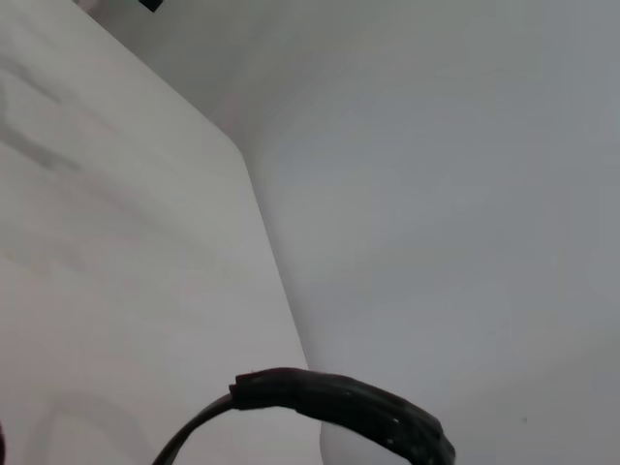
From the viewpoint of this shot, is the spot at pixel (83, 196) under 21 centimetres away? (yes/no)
no
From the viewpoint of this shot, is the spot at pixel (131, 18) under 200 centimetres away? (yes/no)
yes
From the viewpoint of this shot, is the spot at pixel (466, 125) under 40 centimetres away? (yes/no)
no
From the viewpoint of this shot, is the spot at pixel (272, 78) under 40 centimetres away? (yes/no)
no
